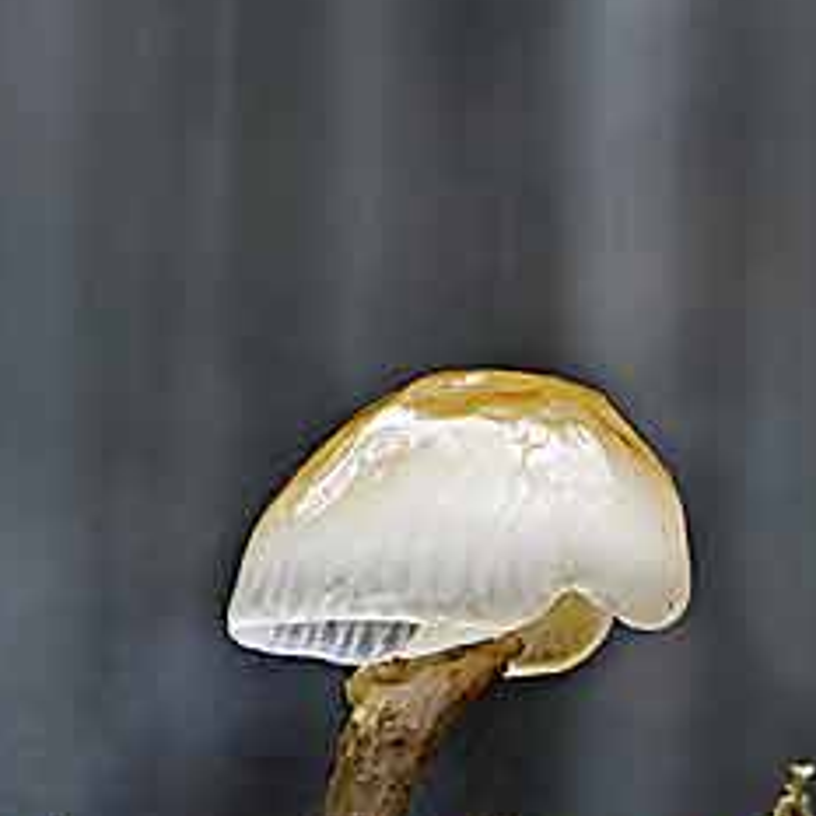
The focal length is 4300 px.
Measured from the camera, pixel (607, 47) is 38 centimeters away.
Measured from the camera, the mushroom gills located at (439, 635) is 34 centimeters away.
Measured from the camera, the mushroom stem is 35 centimeters away.
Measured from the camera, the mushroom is 33 centimeters away.
